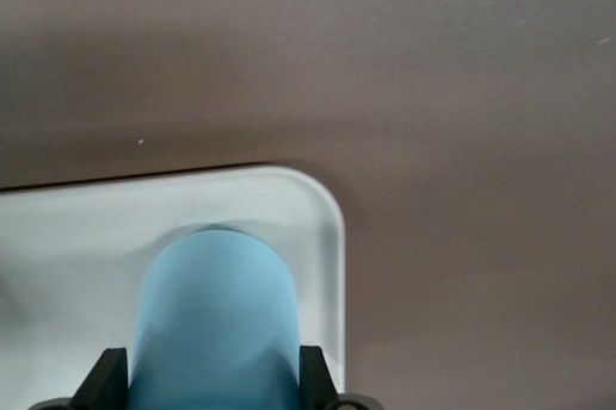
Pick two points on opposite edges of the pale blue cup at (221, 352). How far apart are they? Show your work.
Actual span ≈ 5.4 cm
Opposite edges: (134, 352), (297, 352)
Span in pixels = 297 − 134 = 163 px
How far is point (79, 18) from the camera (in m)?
0.180
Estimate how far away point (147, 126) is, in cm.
19.8
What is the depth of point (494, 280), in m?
0.240
